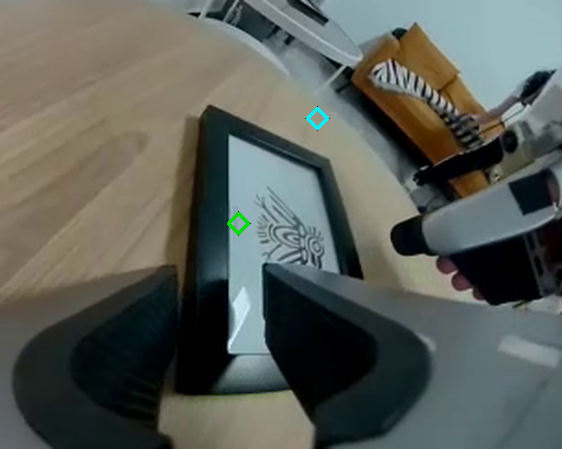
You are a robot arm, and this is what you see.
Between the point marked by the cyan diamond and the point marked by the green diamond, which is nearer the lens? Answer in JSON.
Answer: {"value": "point marked by the green diamond"}
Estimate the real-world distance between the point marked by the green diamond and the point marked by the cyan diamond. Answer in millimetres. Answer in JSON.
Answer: {"value_mm": 184}
